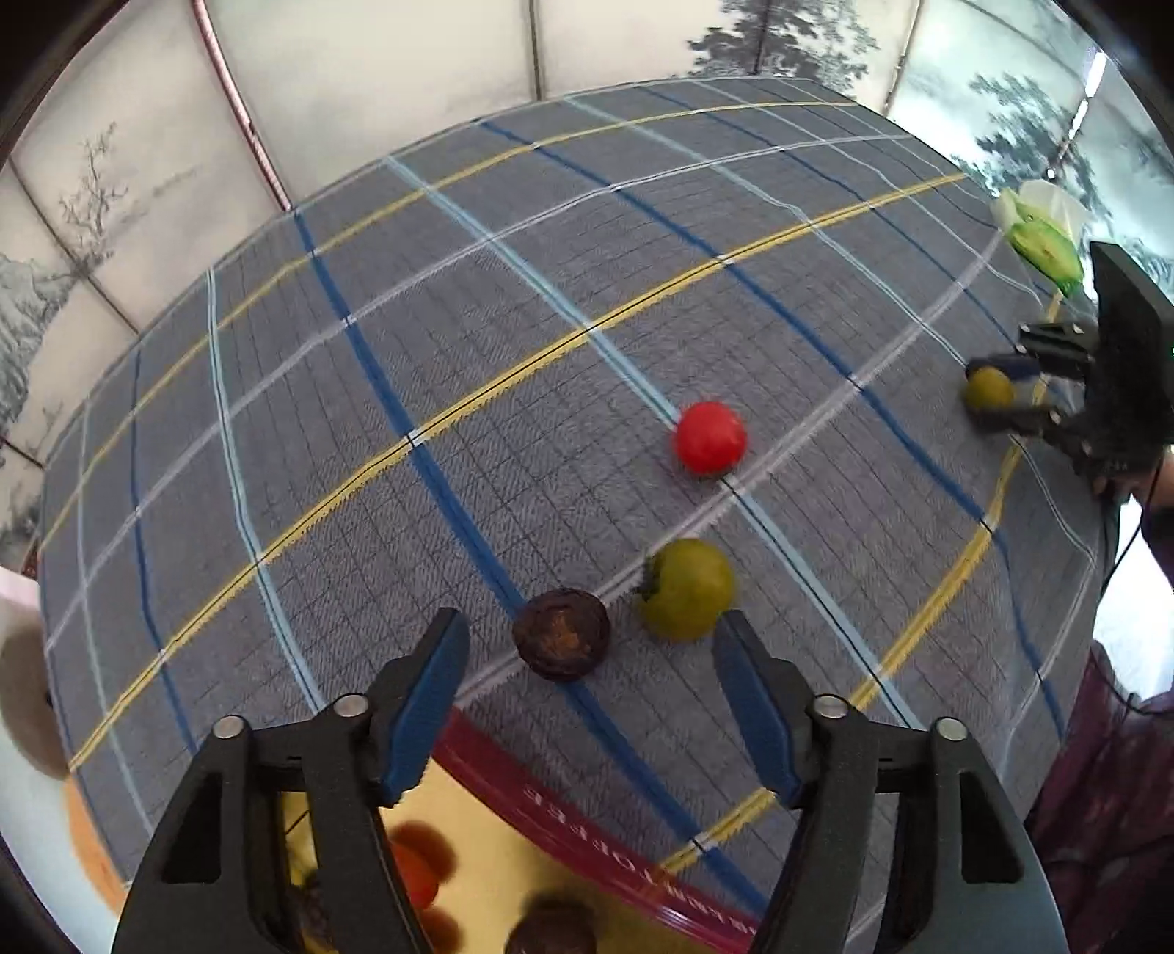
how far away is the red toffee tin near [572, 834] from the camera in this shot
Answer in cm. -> Approx. 11.7 centimetres.
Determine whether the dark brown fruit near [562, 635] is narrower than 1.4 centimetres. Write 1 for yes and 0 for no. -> 0
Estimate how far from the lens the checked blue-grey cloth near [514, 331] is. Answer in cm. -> Approx. 22.5 centimetres.
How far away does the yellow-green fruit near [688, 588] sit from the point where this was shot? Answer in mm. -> Approx. 145 millimetres.
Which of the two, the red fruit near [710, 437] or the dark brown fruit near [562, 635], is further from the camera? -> The red fruit.
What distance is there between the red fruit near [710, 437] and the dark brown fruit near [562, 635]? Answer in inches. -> Approx. 3.7 inches.
